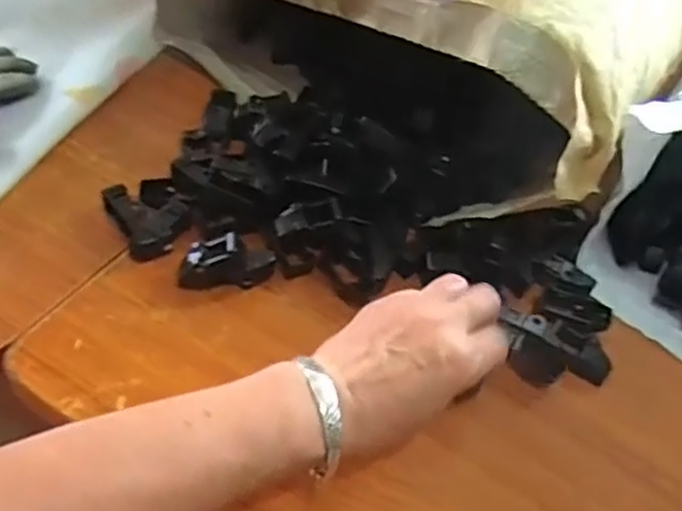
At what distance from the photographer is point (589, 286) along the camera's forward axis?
0.523m

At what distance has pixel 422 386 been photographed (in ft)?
1.240

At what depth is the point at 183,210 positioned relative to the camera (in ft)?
1.671

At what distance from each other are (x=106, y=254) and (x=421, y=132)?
0.292 metres

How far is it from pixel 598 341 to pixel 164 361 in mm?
298

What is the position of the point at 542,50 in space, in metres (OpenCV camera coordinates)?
(0.133, -0.135, 0.463)

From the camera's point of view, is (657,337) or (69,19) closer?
(657,337)

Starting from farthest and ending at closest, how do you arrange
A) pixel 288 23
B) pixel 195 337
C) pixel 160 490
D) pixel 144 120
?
pixel 288 23 > pixel 144 120 > pixel 195 337 > pixel 160 490

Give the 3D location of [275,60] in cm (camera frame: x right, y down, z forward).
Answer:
(-6.2, -18.6, 66.8)

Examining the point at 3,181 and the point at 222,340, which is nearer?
the point at 222,340

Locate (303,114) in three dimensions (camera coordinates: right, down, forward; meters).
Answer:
(-0.032, -0.118, 0.589)

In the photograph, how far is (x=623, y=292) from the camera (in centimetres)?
53.5

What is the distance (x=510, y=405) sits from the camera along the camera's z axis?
0.469 metres

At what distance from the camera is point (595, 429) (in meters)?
0.463

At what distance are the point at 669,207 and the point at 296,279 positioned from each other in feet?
0.975

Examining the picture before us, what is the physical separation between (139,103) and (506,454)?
16.06 inches

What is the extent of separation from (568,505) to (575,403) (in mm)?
75

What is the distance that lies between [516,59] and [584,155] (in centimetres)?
7.9

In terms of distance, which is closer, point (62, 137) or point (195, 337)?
point (195, 337)

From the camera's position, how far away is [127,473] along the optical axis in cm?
31.2

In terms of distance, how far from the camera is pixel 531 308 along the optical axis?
52.0cm

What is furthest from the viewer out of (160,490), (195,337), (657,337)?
(657,337)

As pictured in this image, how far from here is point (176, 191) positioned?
1.759ft
